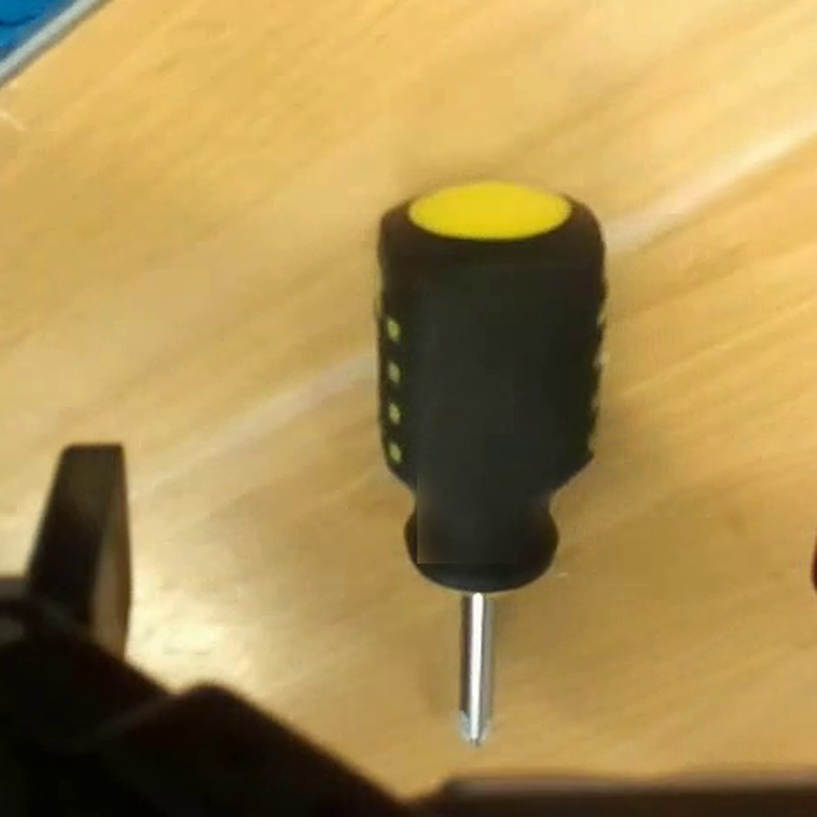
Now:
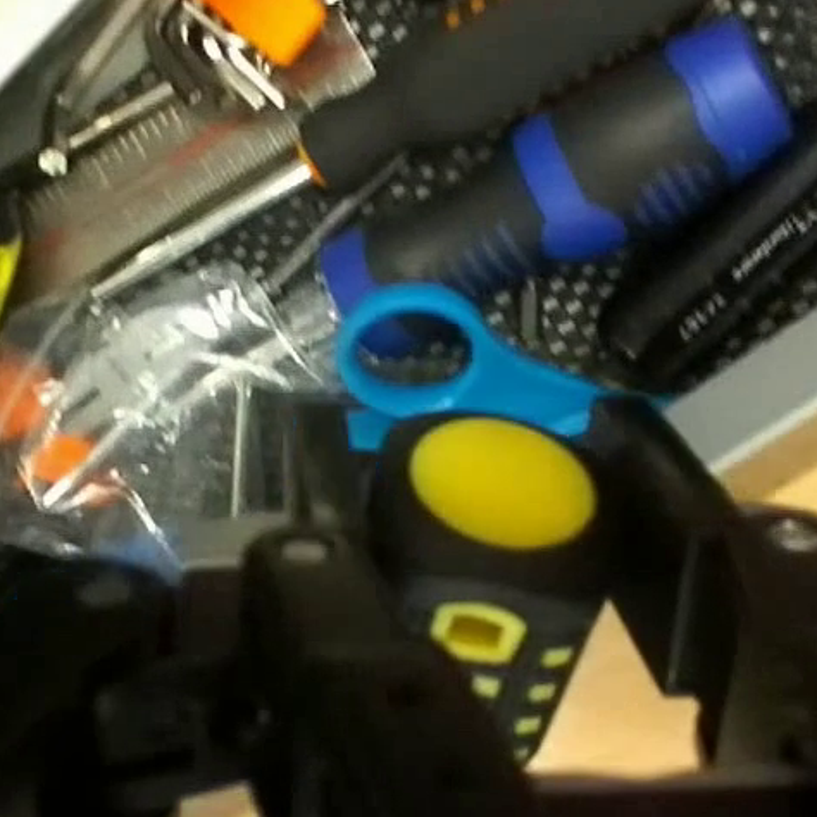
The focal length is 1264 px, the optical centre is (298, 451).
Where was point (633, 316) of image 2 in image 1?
out of view
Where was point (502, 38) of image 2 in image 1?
out of view
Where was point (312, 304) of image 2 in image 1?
out of view
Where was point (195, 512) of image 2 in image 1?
out of view
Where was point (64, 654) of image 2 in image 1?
on the gripper
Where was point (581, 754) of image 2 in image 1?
out of view
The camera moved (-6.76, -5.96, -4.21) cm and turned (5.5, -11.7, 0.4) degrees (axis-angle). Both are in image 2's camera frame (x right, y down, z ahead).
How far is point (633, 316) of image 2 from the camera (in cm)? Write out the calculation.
In image 1: out of view, so can't triangulate
Depth by eye ~ 31.3 cm
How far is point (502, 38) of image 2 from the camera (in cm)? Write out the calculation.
In image 1: out of view, so can't triangulate
Depth by eye ~ 29.7 cm
